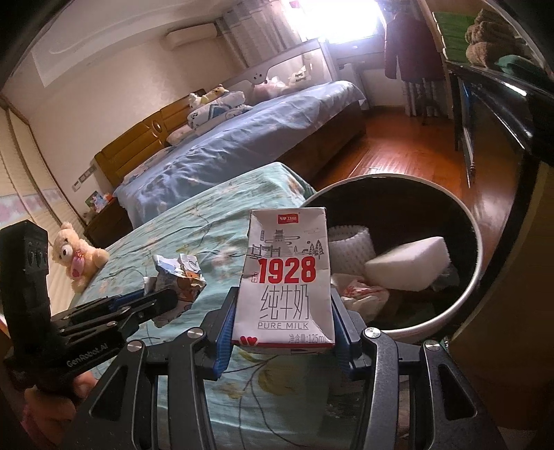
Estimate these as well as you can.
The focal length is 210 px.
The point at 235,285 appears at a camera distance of 0.241 m.
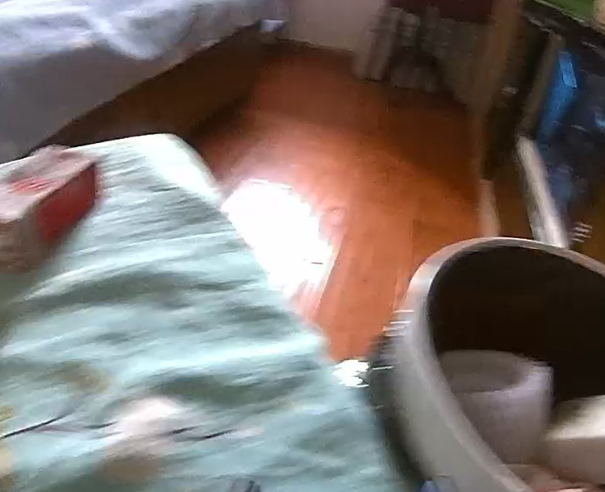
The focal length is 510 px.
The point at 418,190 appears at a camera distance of 1.474 m.
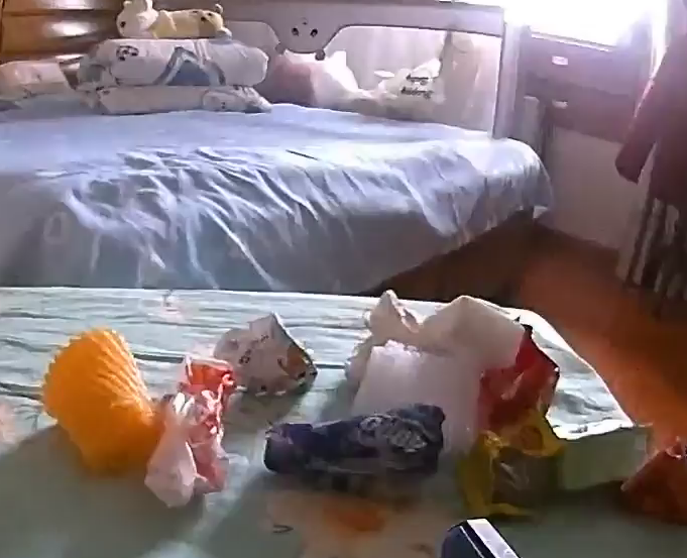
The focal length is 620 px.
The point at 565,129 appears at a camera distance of 2.737 m.
